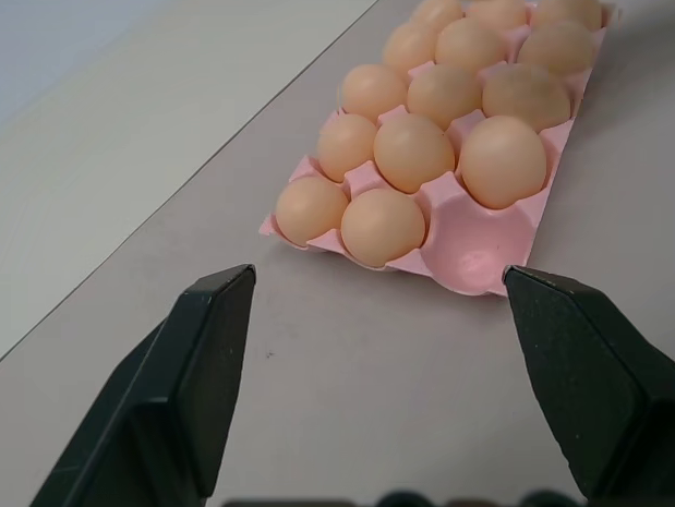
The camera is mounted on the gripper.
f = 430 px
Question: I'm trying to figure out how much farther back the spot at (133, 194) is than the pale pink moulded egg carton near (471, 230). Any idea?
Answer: 14.1 cm.

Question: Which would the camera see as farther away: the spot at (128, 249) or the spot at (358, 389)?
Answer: The spot at (128, 249).

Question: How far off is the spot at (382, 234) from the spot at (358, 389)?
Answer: 7.0 cm.

